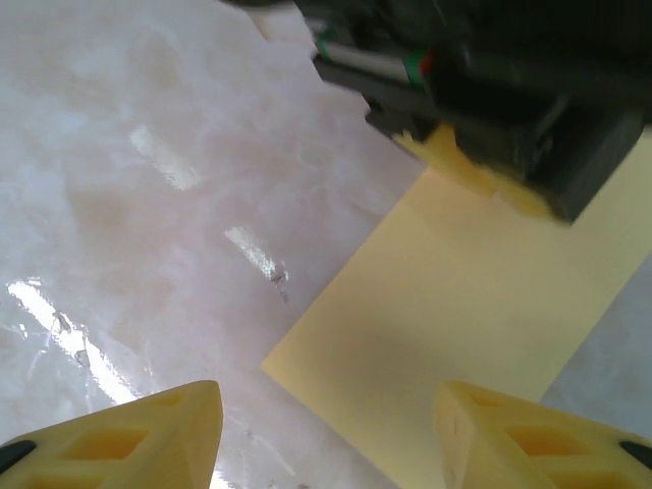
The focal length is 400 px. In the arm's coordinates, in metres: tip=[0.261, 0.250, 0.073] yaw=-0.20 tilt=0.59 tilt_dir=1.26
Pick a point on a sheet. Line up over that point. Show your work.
Sheet: at (479, 306)
Where the gripper would land: (314, 360)
Offset right in the picture: about 0.068 m
Offset up in the picture: about 0.022 m
Picture right, in the arm's axes = (cos(yaw), sin(yaw)) = (cos(-0.20), sin(-0.20)) = (0.980, -0.199)
Picture up, in the arm's axes = (-sin(yaw), cos(yaw)) = (0.199, 0.980)
Move = offset right * picture right + offset up * picture up = 0.068 * (0.980, -0.199) + 0.022 * (0.199, 0.980) = (0.071, 0.008) m
Target = tip + move = (0.261, 0.250) + (0.071, 0.008) = (0.332, 0.258) m
Distance to move = sqrt(0.071^2 + 0.008^2) = 0.071 m
Lined up already (within 0.02 m)? 0.071 >= 0.02, so no
